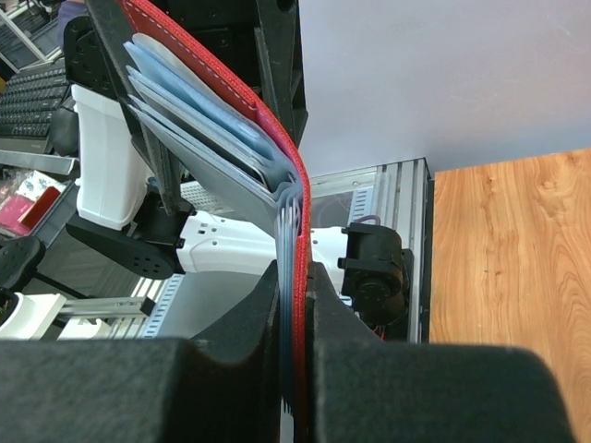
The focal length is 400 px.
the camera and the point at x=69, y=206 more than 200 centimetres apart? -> Yes
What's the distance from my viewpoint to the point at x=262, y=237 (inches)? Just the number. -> 18.3
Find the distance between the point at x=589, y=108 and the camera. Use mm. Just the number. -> 560
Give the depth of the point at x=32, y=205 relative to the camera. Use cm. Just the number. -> 306.3
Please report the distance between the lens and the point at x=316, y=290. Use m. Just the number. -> 0.111
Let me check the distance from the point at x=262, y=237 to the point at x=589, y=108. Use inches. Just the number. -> 20.4
